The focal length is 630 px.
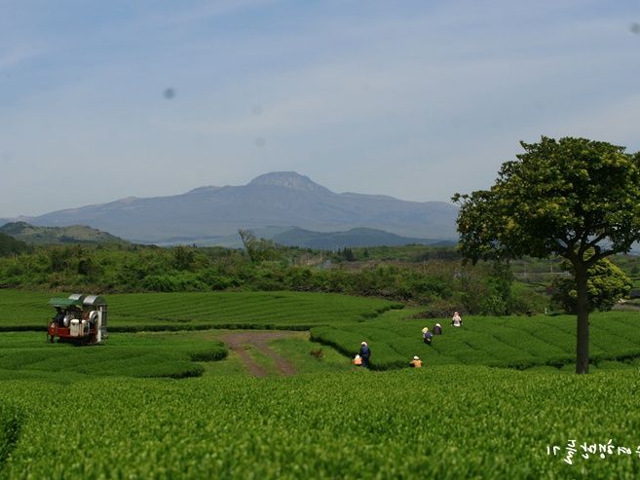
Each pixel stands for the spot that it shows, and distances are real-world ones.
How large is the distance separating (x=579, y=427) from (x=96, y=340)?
44.5m

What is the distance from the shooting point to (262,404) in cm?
1964

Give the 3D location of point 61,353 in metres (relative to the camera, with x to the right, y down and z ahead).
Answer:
(-17.95, 7.93, 44.02)

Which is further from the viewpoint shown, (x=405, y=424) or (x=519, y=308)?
(x=519, y=308)

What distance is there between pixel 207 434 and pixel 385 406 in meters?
5.87

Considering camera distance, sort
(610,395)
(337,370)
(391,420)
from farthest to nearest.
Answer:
(337,370), (610,395), (391,420)

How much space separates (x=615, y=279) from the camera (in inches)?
2637

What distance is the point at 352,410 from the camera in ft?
55.8

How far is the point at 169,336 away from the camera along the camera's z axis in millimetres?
59960

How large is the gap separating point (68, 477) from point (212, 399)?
36.3 ft

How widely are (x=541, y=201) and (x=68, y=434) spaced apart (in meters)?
24.3

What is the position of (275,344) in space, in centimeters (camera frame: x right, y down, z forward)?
(-384, 896, 5407)

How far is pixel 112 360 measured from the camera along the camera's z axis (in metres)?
42.8

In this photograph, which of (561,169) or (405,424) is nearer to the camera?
(405,424)

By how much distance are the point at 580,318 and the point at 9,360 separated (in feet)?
117

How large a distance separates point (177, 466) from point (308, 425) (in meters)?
5.18

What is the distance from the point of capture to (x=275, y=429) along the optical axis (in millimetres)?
13775

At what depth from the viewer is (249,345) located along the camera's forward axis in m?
54.3

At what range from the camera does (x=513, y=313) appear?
7444 centimetres

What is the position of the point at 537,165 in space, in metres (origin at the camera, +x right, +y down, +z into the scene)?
(11.47, -3.96, 33.00)

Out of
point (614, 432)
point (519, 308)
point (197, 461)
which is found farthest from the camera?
point (519, 308)

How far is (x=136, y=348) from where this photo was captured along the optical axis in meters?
46.5

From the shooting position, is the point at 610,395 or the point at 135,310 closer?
the point at 610,395
